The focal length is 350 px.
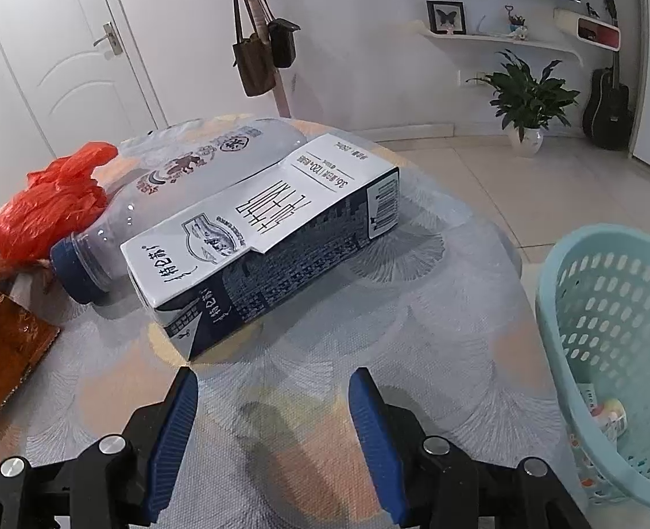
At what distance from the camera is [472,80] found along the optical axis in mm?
1544

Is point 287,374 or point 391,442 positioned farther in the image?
point 287,374

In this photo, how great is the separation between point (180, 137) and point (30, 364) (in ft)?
0.85

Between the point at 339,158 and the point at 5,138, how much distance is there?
7.489 feet

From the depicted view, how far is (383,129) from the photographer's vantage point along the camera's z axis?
1.75 m

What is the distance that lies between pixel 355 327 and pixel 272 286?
0.04 metres

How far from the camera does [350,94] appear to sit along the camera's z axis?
161.9cm

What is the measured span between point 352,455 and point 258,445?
3.5 centimetres

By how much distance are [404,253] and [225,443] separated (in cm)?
12.2

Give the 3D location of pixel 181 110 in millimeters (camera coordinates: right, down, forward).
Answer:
(-717, -821, 1607)

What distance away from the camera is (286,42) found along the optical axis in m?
1.22

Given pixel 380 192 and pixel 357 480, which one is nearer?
pixel 357 480

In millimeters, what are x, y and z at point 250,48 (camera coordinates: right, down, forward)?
(-255, -834, 1152)

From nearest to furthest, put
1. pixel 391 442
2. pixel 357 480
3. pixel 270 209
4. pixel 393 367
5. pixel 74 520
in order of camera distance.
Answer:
pixel 74 520 → pixel 391 442 → pixel 357 480 → pixel 393 367 → pixel 270 209

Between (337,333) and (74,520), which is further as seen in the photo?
(337,333)

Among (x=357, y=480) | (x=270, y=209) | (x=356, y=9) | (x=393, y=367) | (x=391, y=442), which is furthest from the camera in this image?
(x=356, y=9)

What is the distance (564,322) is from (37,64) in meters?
2.35

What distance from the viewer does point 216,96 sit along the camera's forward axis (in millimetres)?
1573

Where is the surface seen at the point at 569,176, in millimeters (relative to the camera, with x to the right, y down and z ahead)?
(1247, -462, 1432)

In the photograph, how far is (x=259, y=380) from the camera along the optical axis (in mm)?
137

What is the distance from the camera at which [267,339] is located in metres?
0.15

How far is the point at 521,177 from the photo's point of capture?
144.6cm

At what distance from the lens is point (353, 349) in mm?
143
